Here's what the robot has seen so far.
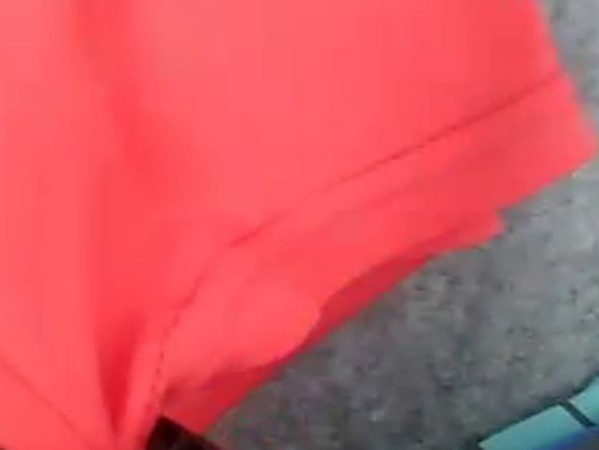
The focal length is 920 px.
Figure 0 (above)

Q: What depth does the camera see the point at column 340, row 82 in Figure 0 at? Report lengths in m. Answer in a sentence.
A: The distance from the camera to the point at column 340, row 82 in Figure 0 comes out to 0.173 metres.
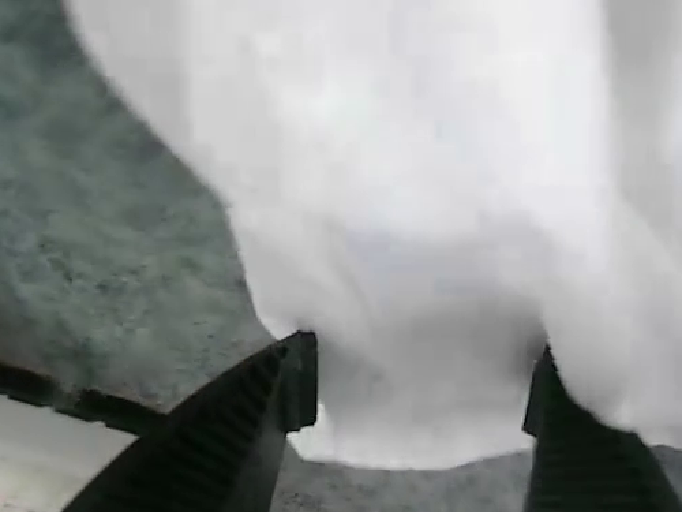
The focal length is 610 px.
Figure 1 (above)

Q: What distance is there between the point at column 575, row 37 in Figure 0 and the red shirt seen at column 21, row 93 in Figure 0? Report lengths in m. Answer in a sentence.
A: The actual distance between the point at column 575, row 37 in Figure 0 and the red shirt seen at column 21, row 93 in Figure 0 is close to 0.115 metres.
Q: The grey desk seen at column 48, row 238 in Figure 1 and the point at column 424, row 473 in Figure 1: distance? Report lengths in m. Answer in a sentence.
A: The segment joining the grey desk seen at column 48, row 238 in Figure 1 and the point at column 424, row 473 in Figure 1 has a length of 0.111 metres.
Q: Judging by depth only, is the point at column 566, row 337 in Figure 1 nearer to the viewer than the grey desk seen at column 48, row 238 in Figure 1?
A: yes
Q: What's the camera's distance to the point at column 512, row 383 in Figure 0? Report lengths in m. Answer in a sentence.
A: The point at column 512, row 383 in Figure 0 appears at a camera distance of 0.218 metres.
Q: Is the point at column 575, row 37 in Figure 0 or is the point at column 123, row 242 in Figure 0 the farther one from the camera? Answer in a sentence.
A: Comparing how far the point at column 575, row 37 in Figure 0 and the point at column 123, row 242 in Figure 0 are from the camera, the farther is the point at column 575, row 37 in Figure 0.
